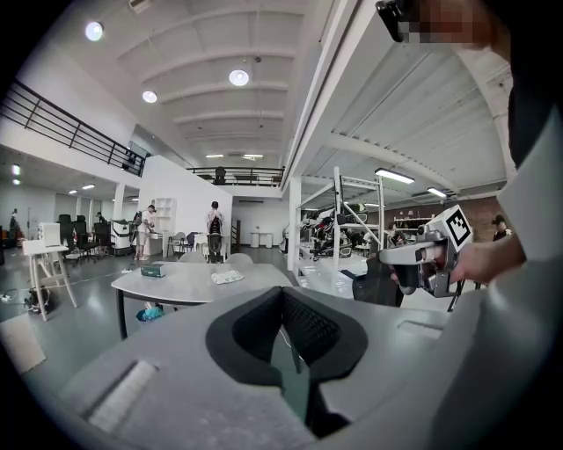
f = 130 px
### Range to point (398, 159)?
Approx. 207 centimetres.

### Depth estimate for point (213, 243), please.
Approx. 337 centimetres.

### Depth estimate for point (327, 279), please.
Approx. 205 centimetres.

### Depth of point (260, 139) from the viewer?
Approx. 699 centimetres.

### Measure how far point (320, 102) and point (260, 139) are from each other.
Approx. 685 centimetres.

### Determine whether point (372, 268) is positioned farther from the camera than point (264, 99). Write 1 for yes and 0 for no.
0

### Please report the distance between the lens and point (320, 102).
Approx. 127 centimetres.

